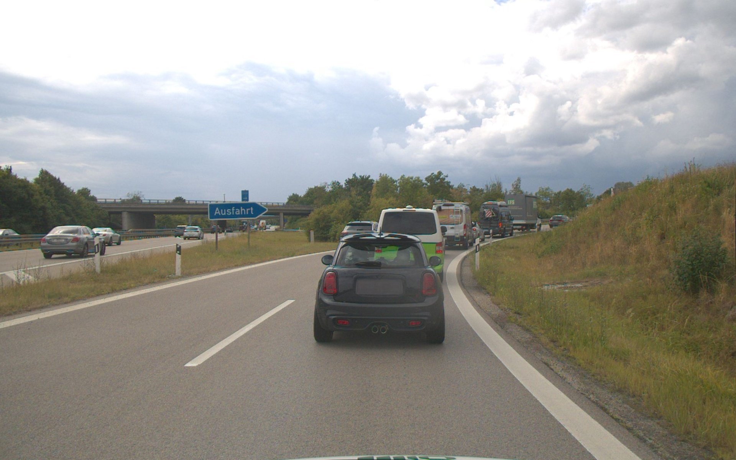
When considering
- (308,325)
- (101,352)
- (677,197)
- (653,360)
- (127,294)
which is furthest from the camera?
(677,197)

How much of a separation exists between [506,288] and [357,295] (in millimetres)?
6856

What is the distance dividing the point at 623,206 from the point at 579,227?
5.30 metres

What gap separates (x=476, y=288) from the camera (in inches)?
627

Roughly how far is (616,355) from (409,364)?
8.19 feet

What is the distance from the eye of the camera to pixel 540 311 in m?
10.6

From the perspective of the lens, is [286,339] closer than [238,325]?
Yes

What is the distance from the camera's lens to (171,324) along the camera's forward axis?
31.2ft

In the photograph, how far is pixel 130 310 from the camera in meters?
11.0

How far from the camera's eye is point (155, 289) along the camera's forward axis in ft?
46.8

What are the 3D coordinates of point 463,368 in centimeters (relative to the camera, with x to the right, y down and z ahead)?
(97, 148, 675)

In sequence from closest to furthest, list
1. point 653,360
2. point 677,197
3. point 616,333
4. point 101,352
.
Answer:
point 653,360 → point 101,352 → point 616,333 → point 677,197

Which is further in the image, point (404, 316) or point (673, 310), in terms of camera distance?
point (673, 310)

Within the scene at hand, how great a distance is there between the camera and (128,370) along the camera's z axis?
6586 millimetres

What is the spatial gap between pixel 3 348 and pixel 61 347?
0.65 meters

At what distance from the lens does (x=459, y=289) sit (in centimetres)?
1472

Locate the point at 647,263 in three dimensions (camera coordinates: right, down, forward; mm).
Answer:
(6950, 908, 15729)

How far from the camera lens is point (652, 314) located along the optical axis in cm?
1164

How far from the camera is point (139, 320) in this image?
32.5ft

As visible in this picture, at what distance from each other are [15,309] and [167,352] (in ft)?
15.3

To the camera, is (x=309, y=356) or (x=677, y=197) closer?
(x=309, y=356)

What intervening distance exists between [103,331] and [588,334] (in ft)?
22.3

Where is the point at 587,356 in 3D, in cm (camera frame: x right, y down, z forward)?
(259, 151, 750)
